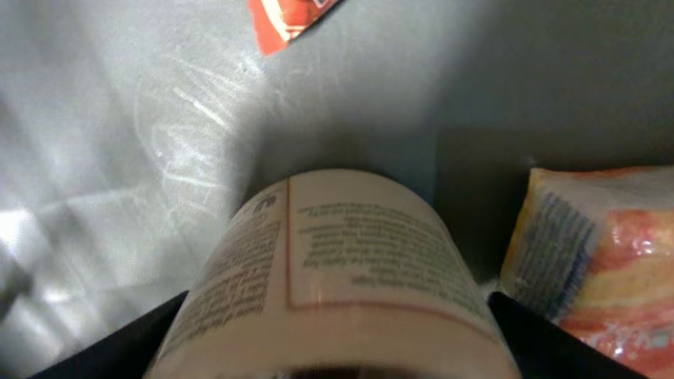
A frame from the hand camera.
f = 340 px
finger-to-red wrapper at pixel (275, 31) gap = 3 in.
